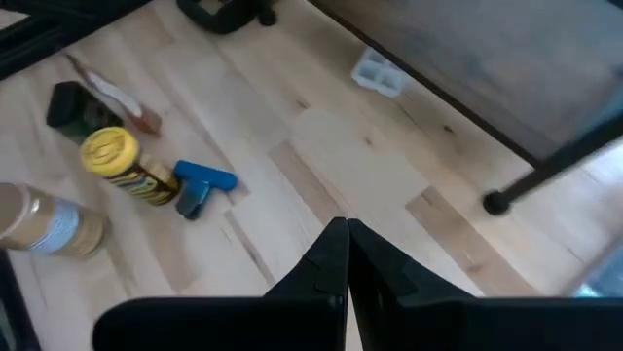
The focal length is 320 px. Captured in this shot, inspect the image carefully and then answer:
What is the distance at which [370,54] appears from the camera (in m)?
0.427

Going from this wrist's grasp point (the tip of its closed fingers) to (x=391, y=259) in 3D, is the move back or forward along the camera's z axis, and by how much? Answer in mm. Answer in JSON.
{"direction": "back", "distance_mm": 36}

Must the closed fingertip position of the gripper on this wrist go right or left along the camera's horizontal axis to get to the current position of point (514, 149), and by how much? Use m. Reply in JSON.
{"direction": "right", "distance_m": 0.162}

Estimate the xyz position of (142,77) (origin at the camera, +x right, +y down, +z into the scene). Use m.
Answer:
(-0.262, -0.148, 0.466)

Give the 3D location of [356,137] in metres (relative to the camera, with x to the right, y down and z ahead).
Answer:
(0.049, -0.050, 0.406)

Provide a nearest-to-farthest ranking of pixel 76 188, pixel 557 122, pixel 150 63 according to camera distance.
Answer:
pixel 557 122 → pixel 76 188 → pixel 150 63

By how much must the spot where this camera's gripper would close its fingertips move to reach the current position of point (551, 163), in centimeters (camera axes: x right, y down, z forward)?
(17.9, -3.0, 14.5)

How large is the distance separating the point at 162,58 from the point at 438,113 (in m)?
0.412

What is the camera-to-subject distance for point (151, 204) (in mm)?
380

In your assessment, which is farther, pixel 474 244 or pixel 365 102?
pixel 365 102

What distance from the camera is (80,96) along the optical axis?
0.362 m

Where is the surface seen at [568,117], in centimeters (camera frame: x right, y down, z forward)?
(22.0, -5.2, 27.4)

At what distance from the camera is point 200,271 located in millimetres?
354

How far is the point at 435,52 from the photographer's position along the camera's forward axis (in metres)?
0.310

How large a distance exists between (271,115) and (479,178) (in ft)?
0.903

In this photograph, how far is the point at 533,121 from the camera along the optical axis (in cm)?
27.5

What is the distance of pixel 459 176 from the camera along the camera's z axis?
1.241 feet

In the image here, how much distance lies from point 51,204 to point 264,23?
0.367 meters

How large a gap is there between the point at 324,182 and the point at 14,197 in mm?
300

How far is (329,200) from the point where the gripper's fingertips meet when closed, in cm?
26.8

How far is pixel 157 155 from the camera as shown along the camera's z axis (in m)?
0.414

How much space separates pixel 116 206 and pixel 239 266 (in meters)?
0.180

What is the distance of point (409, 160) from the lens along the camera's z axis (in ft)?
1.281

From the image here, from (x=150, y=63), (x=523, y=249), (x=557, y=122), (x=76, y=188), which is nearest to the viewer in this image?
(x=557, y=122)

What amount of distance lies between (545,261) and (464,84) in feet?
0.698

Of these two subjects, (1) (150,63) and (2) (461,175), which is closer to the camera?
(2) (461,175)

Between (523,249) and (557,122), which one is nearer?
(557,122)
